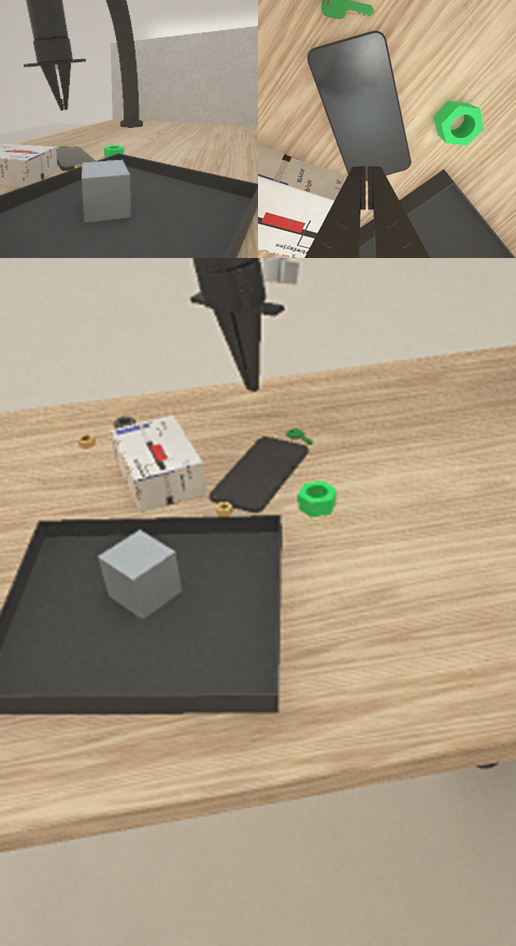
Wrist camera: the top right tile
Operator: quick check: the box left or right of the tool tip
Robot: left
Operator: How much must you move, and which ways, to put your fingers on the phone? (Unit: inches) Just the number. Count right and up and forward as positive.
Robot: [-0.2, 0.1, 3.8]
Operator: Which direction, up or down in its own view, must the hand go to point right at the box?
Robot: down
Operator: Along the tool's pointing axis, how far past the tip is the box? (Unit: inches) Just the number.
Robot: 1.8
